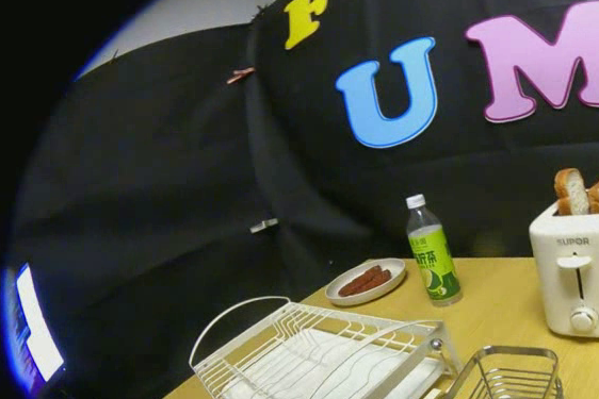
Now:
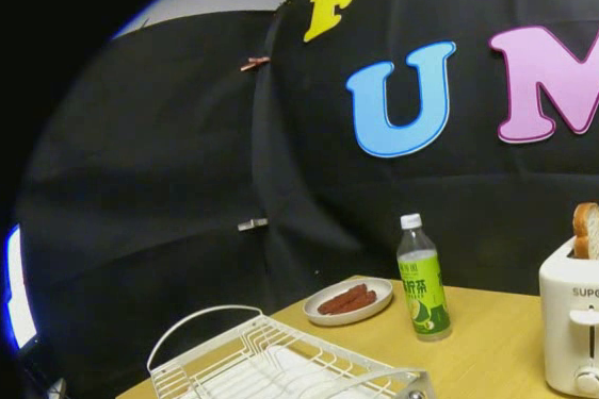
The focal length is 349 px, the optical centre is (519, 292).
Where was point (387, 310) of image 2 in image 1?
[402, 285]
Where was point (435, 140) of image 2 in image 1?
[427, 128]
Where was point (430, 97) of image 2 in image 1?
[417, 89]
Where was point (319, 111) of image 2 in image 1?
[312, 112]
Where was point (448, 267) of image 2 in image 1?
[453, 239]
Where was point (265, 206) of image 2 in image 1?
[273, 207]
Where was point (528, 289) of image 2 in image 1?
[525, 251]
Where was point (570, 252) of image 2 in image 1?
[556, 212]
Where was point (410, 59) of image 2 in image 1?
[394, 56]
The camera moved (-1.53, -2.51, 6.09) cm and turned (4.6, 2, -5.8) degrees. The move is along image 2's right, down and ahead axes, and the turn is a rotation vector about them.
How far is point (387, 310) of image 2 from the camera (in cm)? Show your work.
Same point in image 1: (402, 285)
Lens distortion: too large to triangulate
Depth by eye ≈ 63.7 cm
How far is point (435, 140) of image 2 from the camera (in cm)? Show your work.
Same point in image 1: (427, 128)
Lens distortion: too large to triangulate
Depth by eye ≈ 63.8 cm
